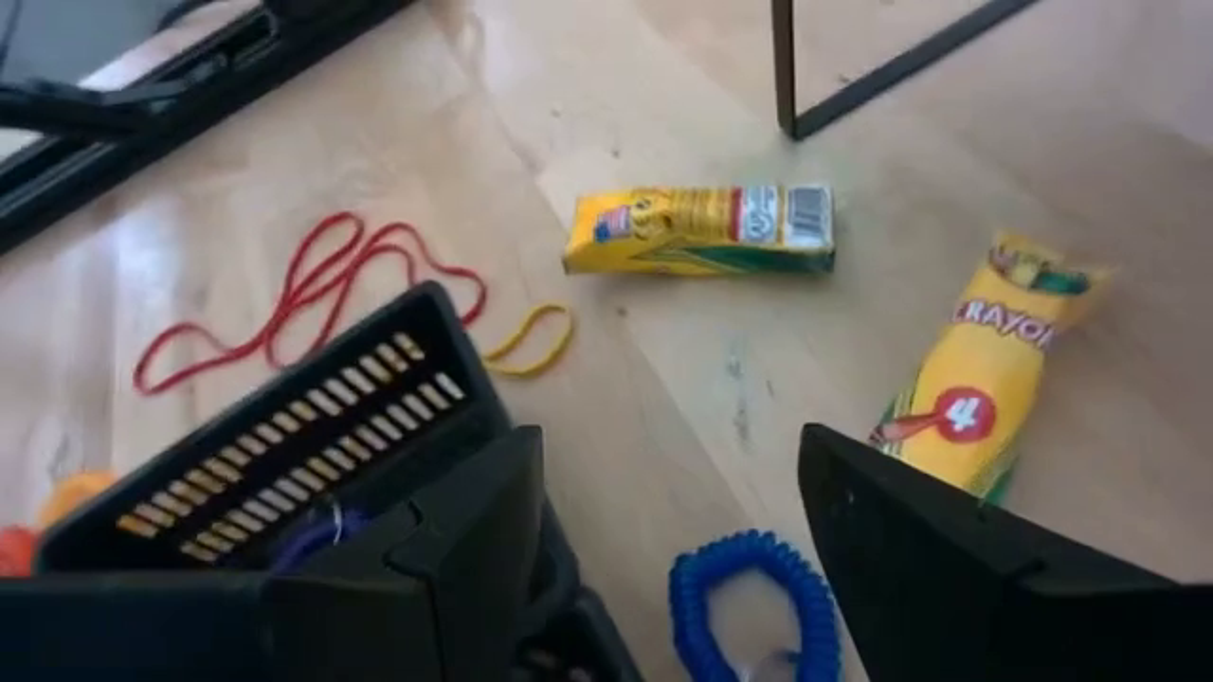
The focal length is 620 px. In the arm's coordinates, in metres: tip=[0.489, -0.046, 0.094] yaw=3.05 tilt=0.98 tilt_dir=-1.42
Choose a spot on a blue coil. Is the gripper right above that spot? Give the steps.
Blue coil: pixel (751, 550)
Spot straight below the gripper: (743, 556)
Offset right in the image ~ 0.003 m
Offset up in the image ~ 0.001 m
Image right, in the arm's axes = (cos(yaw), sin(yaw)) = (cos(3.05), sin(3.05)) = (-0.996, 0.091)
Image up, in the arm's axes = (-sin(yaw), cos(yaw)) = (-0.091, -0.996)
Move = offset right * image right + offset up * image up = 0.003 * (-0.996, 0.091) + 0.001 * (-0.091, -0.996) = (-0.003, -0.001) m
New position = tip + move = (0.489, -0.046) + (-0.003, -0.001) = (0.486, -0.047) m
Length of the move = sqrt((-0.003)**2 + (-0.001)**2) = 0.003 m
Lined up (within 0.02 m)? 0.003 < 0.02, so yes
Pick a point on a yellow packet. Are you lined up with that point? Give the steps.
Yellow packet: pixel (696, 230)
Spot straight below the gripper: (743, 556)
Offset right in the image ~ -0.001 m
Offset up in the image ~ 0.104 m
Image right, in the arm's axes = (cos(yaw), sin(yaw)) = (cos(3.05), sin(3.05)) = (-0.996, 0.091)
Image up, in the arm's axes = (-sin(yaw), cos(yaw)) = (-0.091, -0.996)
Move = offset right * image right + offset up * image up = -0.001 * (-0.996, 0.091) + 0.104 * (-0.091, -0.996) = (-0.008, -0.104) m
New position = tip + move = (0.489, -0.046) + (-0.008, -0.104) = (0.481, -0.150) m
Length of the move = sqrt((-0.008)**2 + (-0.104)**2) = 0.104 m
Lined up (within 0.02 m)? 0.104 >= 0.02, so no
